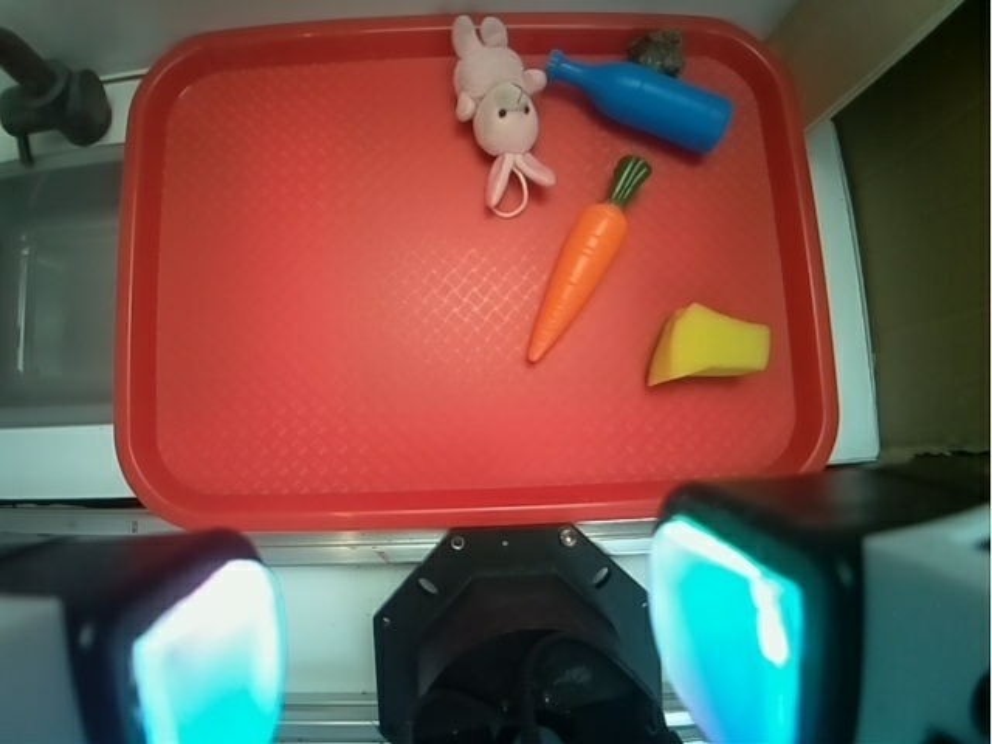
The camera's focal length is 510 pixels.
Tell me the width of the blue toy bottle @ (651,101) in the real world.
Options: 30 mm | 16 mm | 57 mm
30 mm
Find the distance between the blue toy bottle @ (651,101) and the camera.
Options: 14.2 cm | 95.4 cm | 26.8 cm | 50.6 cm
26.8 cm
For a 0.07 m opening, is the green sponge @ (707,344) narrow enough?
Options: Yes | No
Yes
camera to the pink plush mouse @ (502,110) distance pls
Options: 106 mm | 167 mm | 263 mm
263 mm
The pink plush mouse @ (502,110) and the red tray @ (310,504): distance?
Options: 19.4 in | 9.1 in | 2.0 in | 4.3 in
9.1 in
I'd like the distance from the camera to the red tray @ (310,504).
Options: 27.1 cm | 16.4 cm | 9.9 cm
27.1 cm
